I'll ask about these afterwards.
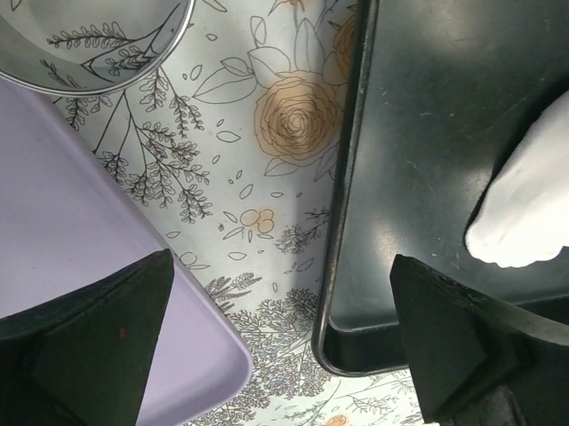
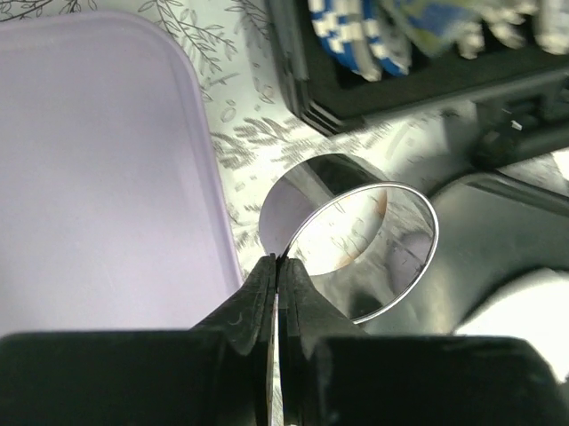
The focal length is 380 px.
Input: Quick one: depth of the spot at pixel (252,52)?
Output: 18.8 cm.
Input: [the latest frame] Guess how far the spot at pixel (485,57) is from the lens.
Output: 16.1 cm.
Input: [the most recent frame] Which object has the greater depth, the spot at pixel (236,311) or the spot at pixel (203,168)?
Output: The spot at pixel (203,168).
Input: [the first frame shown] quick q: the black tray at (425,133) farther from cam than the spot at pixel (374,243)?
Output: Nope.
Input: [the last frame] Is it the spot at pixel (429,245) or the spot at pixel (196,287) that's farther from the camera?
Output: The spot at pixel (196,287).
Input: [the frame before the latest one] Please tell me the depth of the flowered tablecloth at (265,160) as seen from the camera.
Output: 17.3 cm.
